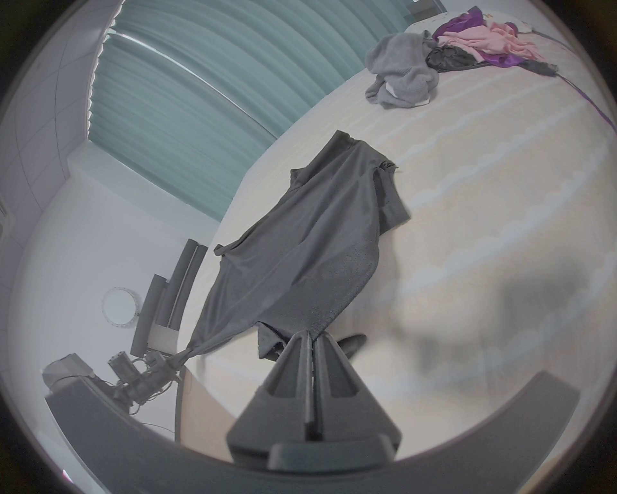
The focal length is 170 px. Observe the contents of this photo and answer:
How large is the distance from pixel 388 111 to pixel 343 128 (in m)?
0.13

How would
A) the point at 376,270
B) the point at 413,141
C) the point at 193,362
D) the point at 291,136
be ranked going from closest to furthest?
1. the point at 376,270
2. the point at 413,141
3. the point at 193,362
4. the point at 291,136

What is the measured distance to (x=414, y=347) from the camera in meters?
0.10

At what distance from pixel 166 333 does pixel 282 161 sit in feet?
7.81

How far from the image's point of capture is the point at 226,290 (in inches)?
15.27

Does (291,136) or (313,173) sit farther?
(291,136)

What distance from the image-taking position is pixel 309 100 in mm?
1103

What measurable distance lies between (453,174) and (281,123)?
1.61m

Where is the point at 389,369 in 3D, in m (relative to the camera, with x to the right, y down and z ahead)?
(0.063, 0.094, 0.102)

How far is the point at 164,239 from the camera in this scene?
73.43 inches

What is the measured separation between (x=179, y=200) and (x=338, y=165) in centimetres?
269.4

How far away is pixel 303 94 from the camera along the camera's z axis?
1067 millimetres

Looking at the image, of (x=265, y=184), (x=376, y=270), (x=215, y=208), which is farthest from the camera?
(x=215, y=208)

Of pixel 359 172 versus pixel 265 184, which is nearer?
pixel 359 172

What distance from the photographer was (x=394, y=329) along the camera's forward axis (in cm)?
11.6

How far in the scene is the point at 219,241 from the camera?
0.75m

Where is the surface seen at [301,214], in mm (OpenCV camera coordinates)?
(-11, -57, 289)

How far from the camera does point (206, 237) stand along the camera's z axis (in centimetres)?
227.4

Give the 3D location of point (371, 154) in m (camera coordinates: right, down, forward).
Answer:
(0.095, -0.138, 0.220)

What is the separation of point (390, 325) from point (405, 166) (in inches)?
7.10

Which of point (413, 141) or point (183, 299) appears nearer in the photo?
point (413, 141)

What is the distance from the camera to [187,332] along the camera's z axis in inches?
20.95

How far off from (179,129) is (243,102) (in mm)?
785
